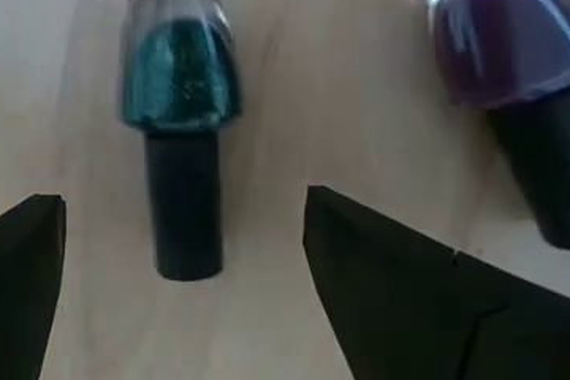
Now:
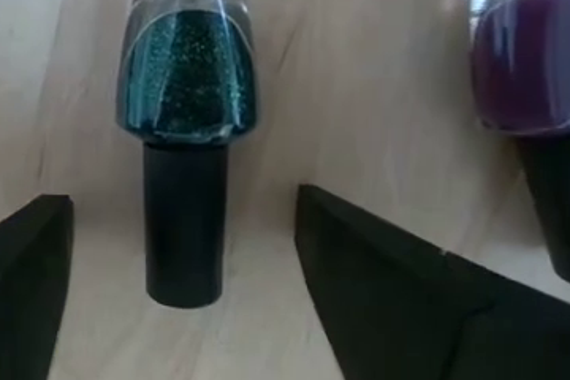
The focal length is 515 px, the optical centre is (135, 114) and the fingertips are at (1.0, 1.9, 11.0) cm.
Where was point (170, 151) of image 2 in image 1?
[166, 140]
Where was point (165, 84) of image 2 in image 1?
[157, 83]
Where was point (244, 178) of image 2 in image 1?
[241, 166]
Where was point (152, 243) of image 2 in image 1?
[158, 223]
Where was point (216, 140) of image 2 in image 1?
[205, 128]
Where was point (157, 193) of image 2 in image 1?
[158, 178]
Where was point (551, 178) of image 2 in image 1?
[522, 144]
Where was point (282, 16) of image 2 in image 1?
[262, 19]
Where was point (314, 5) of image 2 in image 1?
[289, 7]
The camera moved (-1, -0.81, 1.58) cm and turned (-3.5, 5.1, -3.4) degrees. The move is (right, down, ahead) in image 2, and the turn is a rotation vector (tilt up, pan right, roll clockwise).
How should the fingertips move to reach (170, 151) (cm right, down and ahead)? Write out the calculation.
Match in image 1: (166, 140)
Lens distortion: small
Corrected for the turn = (166, 140) rotated by (3.5, -5.1, 3.4) degrees = (119, 109)
Parallax in x = 119 − 170 = -51 px
Pixels from centre = 119 − 135 = -16 px
Depth = (focal length × move right − pixels from centre × move ahead) / parallax = (515 × (-1) − (-16) × 1.58) / (-51) = (-515 − (-25.28)) / (-51) = -489.72 / (-51) = 9.6 cm
Right of the camera = (x − centre x) × depth / focal length = (170 − 135) × 9.6 / 515 = 0.7 cm
Down from the camera = (y − centre y) × depth / focal length = (151 − 114) × 9.6 / 515 = 0.7 cm
Offset = (right, down, depth) − fingertips = (0.7, 0.7, 9.6) − (1.0, 1.9, 11.0) = (-0.3, -1.2, -1.4) cm
Between the fingers? maybe
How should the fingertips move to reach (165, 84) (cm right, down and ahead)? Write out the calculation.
Match in image 1: (157, 83)
Lens distortion: small
Corrected for the turn = (157, 83) rotated by (3.5, -5.1, 3.4) degrees = (114, 51)
Parallax in x = 114 − 165 = -51 px
Pixels from centre = 114 − 135 = -21 px
Depth = (focal length × move right − pixels from centre × move ahead) / parallax = (515 × (-1) − (-21) × 1.58) / (-51) = (-515 − (-33.18)) / (-51) = -481.82 / (-51) = 9.4 cm
Right of the camera = (x − centre x) × depth / focal length = (165 − 135) × 9.4 / 515 = 0.5 cm
Down from the camera = (y − centre y) × depth / focal length = (84 − 114) × 9.4 / 515 = -0.5 cm
Offset = (right, down, depth) − fingertips = (0.5, -0.5, 9.4) − (1.0, 1.9, 11.0) = (-0.5, -2.4, -1.6) cm
Between the fingers? no
